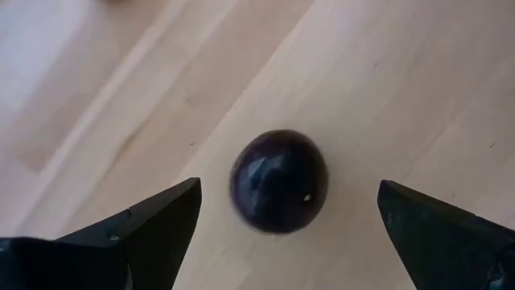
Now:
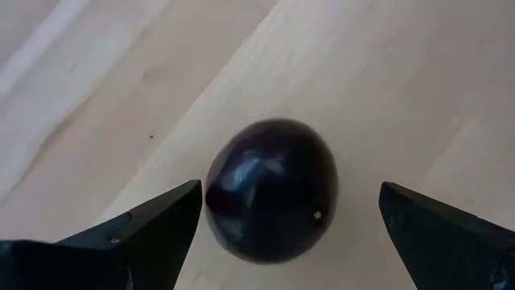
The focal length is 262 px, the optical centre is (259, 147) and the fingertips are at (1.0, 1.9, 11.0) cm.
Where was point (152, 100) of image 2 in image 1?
[192, 117]
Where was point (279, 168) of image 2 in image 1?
[279, 165]
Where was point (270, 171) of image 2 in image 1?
[273, 168]
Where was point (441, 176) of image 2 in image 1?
[427, 167]
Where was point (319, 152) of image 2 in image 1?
[310, 154]
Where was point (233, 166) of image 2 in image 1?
[247, 164]
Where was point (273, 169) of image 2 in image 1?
[275, 166]
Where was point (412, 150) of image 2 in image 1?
[400, 146]
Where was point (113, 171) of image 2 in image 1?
[166, 169]
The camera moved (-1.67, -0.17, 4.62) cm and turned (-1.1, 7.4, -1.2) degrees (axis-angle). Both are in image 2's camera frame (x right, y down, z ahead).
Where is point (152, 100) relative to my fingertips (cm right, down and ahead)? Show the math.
Match in image 1: (192, 117)
Lens distortion: small
Corrected for the turn = (192, 117) rotated by (1.1, -7.4, 1.2) degrees = (155, 109)
Shift in y = 109 - 100 = 9 px, too small to triangulate
Depth ~ 14.7 cm
Right of the camera = (x - centre x) * depth / focal length = (152 - 259) * 14.7 / 262 = -6.0 cm
Down from the camera = (y - centre y) * depth / focal length = (100 - 147) * 14.7 / 262 = -2.6 cm
From the fingertips = (right, down, depth) - fingertips = (-6.0, -2.6, 14.7) - (1.0, 1.9, 11.0) = (-7.0, -4.5, 3.7) cm
Between the fingers? no
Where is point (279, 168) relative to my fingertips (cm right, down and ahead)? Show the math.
Match in image 1: (279, 165)
Lens distortion: small
Corrected for the turn = (279, 165) rotated by (1.1, -7.4, 1.2) degrees = (245, 160)
Shift in x = 245 - 279 = -34 px
Pixels from centre = 245 - 259 = -14 px
Depth = (focal length * move right - pixels from centre * move ahead) / shift = (262 * (-1.67) - (-14) * 4.62) / (-34) = (-437.54 - (-64.68)) / (-34) = -372.86 / (-34) = 11.0 cm
Right of the camera = (x - centre x) * depth / focal length = (279 - 259) * 11.0 / 262 = 0.8 cm
Down from the camera = (y - centre y) * depth / focal length = (168 - 147) * 11.0 / 262 = 0.9 cm
From the fingertips = (right, down, depth) - fingertips = (0.8, 0.9, 11.0) - (1.0, 1.9, 11.0) = (-0.2, -1.0, 0.0) cm
Between the fingers? yes
